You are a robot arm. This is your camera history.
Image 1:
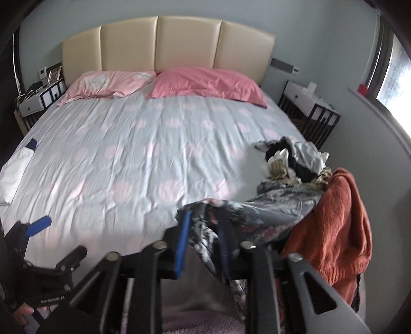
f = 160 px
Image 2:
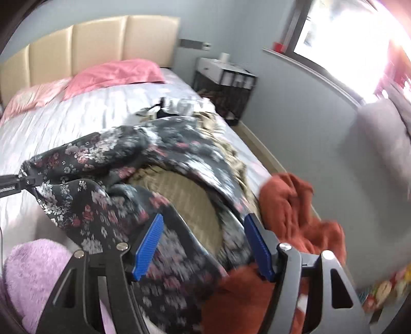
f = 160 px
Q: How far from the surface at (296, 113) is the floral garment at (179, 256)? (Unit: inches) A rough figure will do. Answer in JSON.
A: {"value_in": 50}
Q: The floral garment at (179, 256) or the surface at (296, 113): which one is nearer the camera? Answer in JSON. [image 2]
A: {"value": "floral garment at (179, 256)"}
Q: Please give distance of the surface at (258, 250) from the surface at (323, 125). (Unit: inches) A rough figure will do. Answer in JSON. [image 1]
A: {"value_in": 60}
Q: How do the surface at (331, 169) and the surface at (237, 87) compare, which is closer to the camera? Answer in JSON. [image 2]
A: {"value": "surface at (331, 169)"}
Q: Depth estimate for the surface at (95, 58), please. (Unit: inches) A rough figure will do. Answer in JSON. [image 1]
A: {"value_in": 32}
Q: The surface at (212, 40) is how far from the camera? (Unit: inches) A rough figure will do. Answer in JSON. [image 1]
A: {"value_in": 34}
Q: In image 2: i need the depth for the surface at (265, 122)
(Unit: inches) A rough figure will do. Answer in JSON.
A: {"value_in": 53}
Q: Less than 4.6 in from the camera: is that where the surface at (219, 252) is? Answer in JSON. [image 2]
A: {"value": false}
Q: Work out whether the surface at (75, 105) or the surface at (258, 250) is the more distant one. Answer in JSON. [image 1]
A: {"value": "surface at (75, 105)"}
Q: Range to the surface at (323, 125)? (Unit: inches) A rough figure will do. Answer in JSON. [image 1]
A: {"value_in": 42}
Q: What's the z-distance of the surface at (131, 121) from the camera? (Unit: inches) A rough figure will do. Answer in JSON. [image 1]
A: {"value_in": 25}
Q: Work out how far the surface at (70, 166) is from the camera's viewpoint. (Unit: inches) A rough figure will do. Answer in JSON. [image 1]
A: {"value_in": 17}
